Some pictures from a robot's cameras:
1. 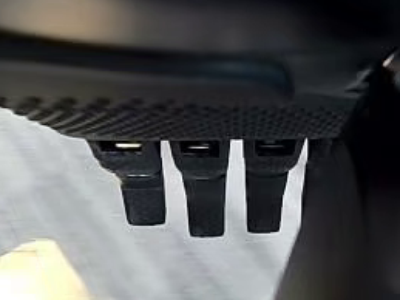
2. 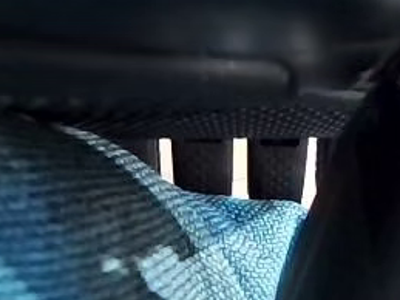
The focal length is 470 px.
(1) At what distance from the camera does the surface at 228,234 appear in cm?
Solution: 10.9
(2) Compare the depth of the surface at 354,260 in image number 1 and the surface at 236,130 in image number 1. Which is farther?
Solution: surface at 236,130 in image number 1
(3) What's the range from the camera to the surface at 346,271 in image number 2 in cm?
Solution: 5.8
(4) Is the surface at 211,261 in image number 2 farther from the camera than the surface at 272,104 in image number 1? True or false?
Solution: true
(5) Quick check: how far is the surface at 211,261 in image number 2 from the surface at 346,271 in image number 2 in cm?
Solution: 4.2
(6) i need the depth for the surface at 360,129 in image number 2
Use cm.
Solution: 6.4
